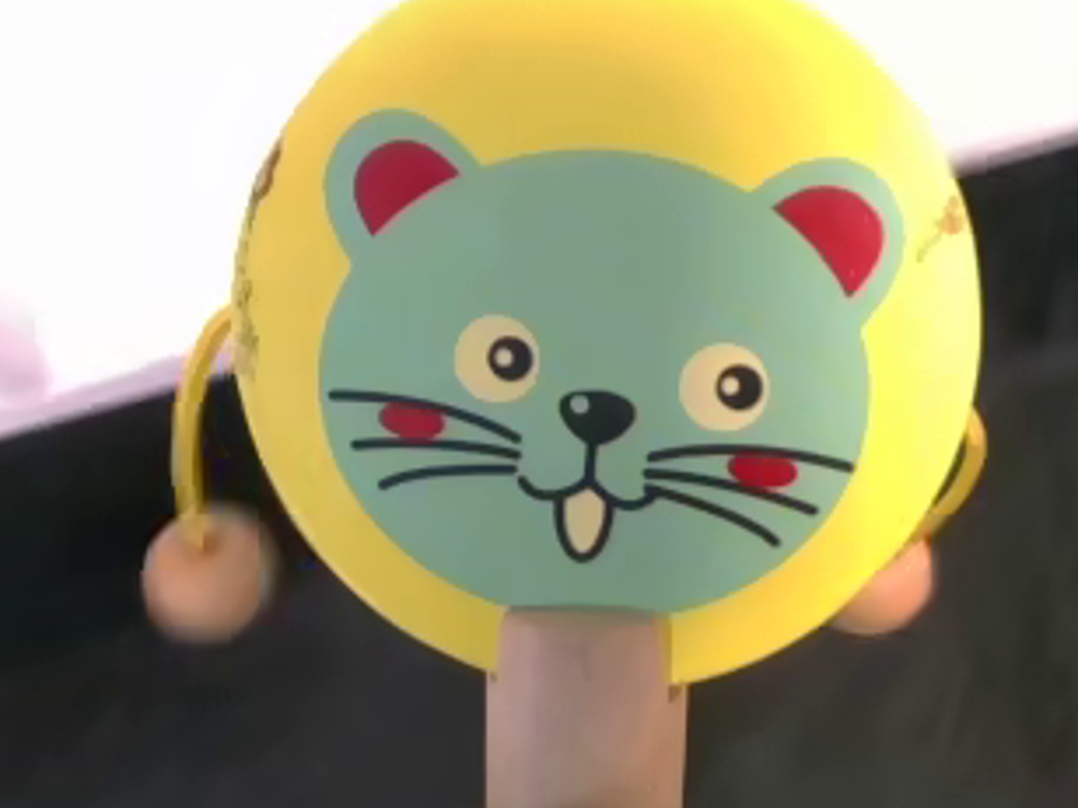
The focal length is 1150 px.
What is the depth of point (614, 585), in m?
0.074
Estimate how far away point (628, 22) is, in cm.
6.8
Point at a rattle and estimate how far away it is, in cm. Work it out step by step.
Pixel: (600, 334)
Edges: (225, 310), (802, 635)
Size in pixels = sqrt((802 - 225)^2 + (635 - 310)^2) = 662 px
True size ≈ 4.3 cm
Distance = focal length * true size / size in pixels = 1150 * 4.3 / 662 = 7.5 cm
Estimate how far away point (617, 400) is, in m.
0.071
